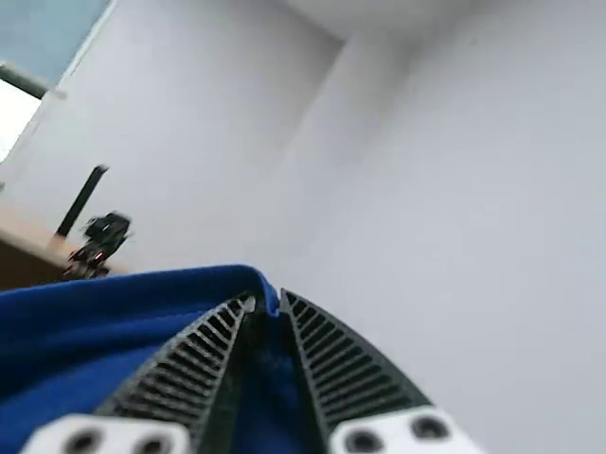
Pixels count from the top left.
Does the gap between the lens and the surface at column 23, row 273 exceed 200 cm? No
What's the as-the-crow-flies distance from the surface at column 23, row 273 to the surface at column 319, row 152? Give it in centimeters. 112.2 cm
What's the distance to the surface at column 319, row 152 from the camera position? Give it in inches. 70.2 in
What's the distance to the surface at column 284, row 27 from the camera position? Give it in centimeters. 207.5 cm
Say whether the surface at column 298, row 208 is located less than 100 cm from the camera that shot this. No
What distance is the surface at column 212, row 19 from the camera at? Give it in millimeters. 2028 mm
